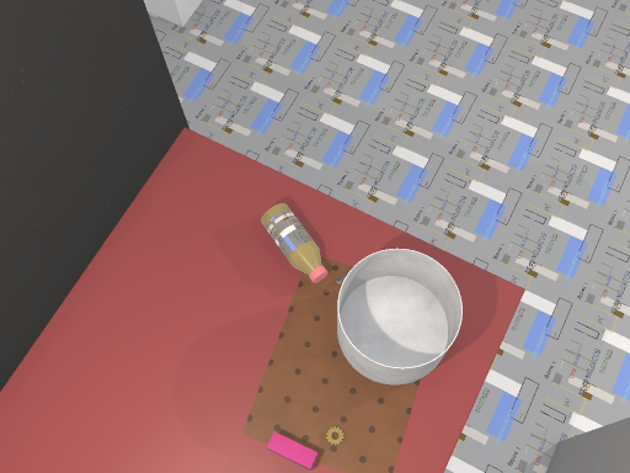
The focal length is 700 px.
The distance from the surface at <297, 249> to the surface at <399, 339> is 221 millimetres.
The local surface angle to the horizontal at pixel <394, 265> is 90°.
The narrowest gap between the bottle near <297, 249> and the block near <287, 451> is 245 millimetres.
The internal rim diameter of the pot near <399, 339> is 180 millimetres.
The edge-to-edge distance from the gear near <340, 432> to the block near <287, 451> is 24 millimetres.
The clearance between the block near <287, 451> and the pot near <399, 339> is 141 millimetres.
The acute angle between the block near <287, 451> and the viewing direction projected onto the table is 62°.
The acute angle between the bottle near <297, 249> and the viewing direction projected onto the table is 32°.
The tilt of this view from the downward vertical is 22°.
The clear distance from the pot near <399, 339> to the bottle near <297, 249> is 46 millimetres.
